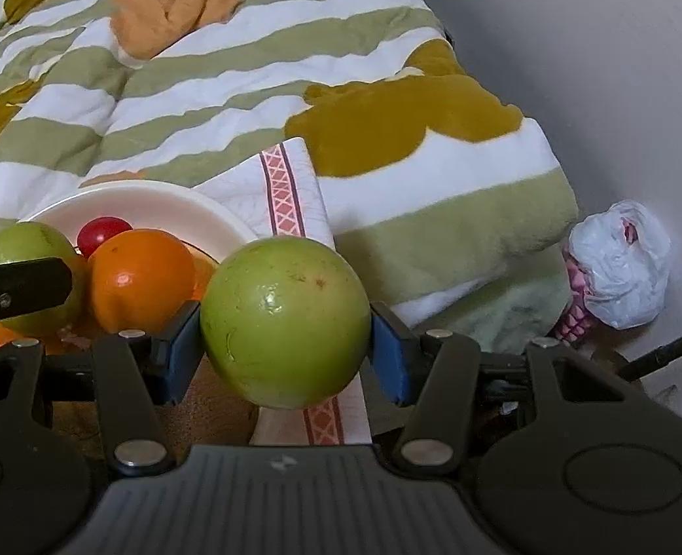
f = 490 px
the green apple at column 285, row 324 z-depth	12cm
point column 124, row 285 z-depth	21cm
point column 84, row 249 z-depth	24cm
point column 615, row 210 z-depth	57cm
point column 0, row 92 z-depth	62cm
